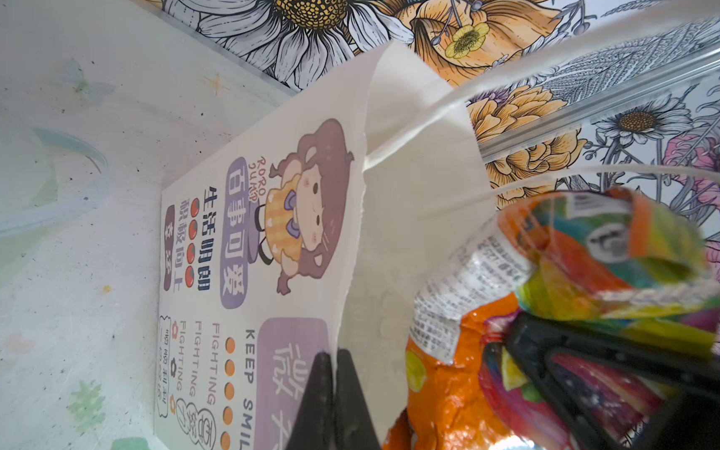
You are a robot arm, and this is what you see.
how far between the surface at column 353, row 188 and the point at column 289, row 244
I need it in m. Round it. 0.04 metres.
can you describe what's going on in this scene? a dark gripper is holding a crinkly, multicolored package next to an open white bag with a cartoon girl and purple and orange lettering on it. the bag is on a pale surface with faint pastel patterns, and there's a bold flower print along the top and right.
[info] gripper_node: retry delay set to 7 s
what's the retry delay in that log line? 7 s
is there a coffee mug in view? no, there's no coffee mug in view.
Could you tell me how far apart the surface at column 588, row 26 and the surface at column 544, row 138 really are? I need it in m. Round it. 0.26 metres.
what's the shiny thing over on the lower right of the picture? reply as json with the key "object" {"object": "colorful crinkly plastic package"}
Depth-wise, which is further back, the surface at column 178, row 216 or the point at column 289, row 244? The surface at column 178, row 216.
